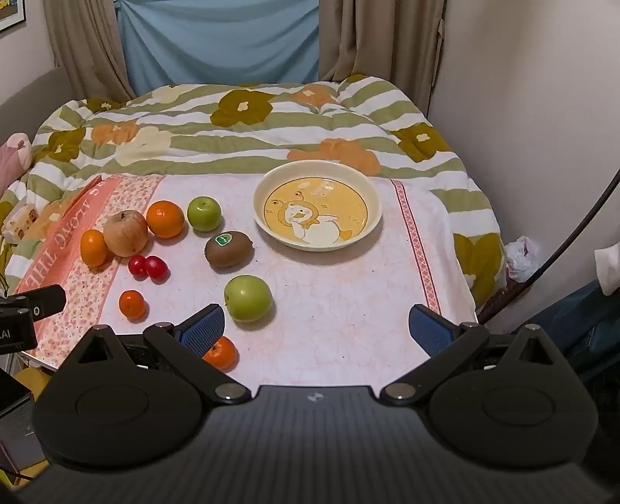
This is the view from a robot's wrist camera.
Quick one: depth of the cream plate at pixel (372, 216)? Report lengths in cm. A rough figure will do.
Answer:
43 cm
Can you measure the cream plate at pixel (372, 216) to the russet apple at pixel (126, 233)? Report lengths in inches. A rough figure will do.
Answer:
14 in
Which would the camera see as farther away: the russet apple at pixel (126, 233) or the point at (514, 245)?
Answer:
the point at (514, 245)
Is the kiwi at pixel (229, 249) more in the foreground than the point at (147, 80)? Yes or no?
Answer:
yes
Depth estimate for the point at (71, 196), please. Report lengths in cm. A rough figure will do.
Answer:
76 cm
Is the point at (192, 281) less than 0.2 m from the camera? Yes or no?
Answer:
no
